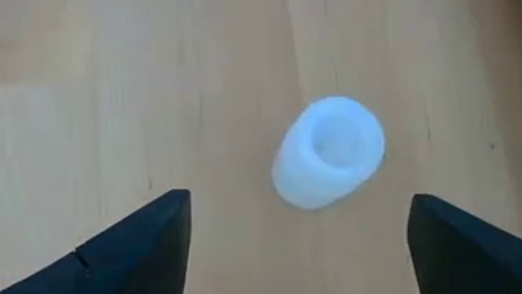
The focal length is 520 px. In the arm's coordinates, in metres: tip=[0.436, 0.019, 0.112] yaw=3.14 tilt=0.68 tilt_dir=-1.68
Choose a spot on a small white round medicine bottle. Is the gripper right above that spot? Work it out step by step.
Small white round medicine bottle: at (329, 151)
Spot straight below the gripper: (256, 259)
Error right in the picture ≈ 0.019 m
Error up in the picture ≈ 0.031 m
Picture right, in the arm's axes = (cos(yaw), sin(yaw)) = (cos(3.14), sin(3.14)) = (-1.000, 0.002)
Picture up, in the arm's axes = (-sin(yaw), cos(yaw)) = (-0.002, -1.000)
Move = error right × picture right + error up × picture up = 0.019 × (-1.000, 0.002) + 0.031 × (-0.002, -1.000) = (-0.019, -0.031) m
Target = tip + move = (0.436, 0.019) + (-0.019, -0.031) = (0.417, -0.012) m
Length of the move = √((-0.019)² + (-0.031)²) = 0.036 m
Lined up (within 0.02 m)? 0.036 ≥ 0.02, so no
